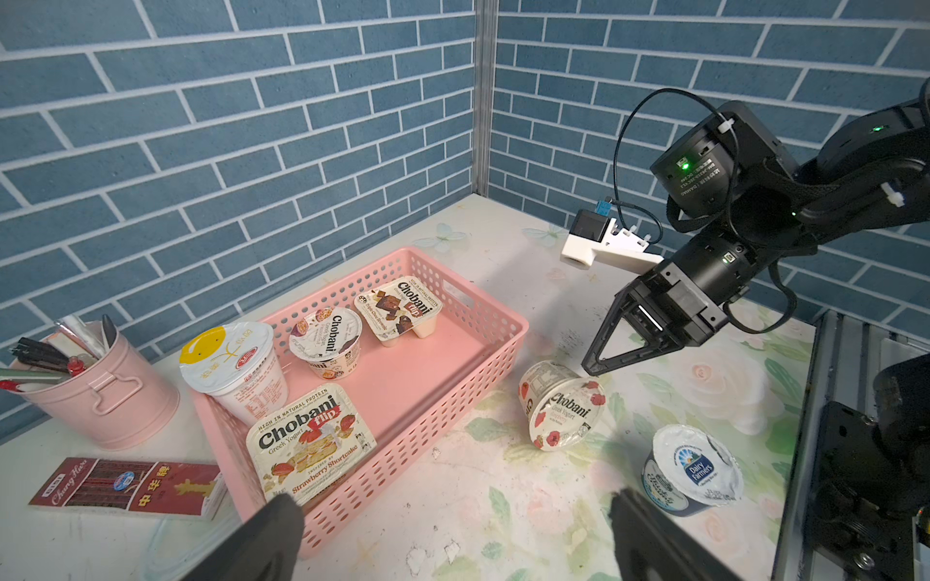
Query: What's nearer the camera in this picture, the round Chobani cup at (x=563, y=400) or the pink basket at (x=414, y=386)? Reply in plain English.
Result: In the depth comparison of the round Chobani cup at (x=563, y=400) and the pink basket at (x=414, y=386), the closer one is the round Chobani cup.
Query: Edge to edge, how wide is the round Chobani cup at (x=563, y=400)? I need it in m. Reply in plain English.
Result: The round Chobani cup at (x=563, y=400) has a width of 0.085 metres.
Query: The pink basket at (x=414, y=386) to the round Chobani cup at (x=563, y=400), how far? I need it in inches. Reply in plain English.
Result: The actual distance between the pink basket at (x=414, y=386) and the round Chobani cup at (x=563, y=400) is close to 7.7 inches.
